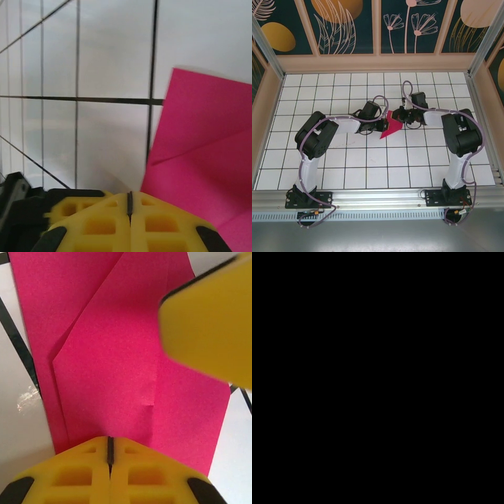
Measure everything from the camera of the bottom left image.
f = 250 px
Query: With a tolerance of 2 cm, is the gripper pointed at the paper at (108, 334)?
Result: no
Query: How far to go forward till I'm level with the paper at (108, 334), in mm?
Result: approximately 29 mm
